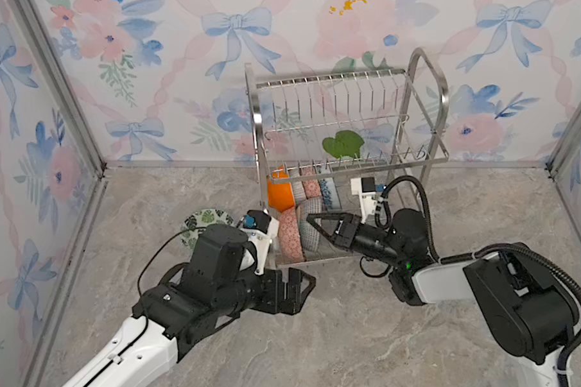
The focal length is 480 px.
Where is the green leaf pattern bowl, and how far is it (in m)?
(192, 223), 1.060 m
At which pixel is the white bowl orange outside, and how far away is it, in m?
(282, 199), 1.009 m
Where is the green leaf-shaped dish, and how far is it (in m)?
(345, 143), 0.882 m
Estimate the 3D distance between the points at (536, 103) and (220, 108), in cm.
74.6
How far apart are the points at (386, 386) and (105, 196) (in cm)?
79.8
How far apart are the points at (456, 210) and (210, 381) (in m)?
0.675
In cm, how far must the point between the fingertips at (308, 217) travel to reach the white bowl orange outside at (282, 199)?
10.5
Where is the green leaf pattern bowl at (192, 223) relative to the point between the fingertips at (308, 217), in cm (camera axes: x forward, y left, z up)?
13.3, 25.3, -1.4
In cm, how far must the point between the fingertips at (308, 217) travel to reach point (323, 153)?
13.1
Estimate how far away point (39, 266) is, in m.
1.001
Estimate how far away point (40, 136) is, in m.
1.018
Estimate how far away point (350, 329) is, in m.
0.947
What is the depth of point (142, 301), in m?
0.560
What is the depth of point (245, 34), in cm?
100.1
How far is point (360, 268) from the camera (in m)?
0.892
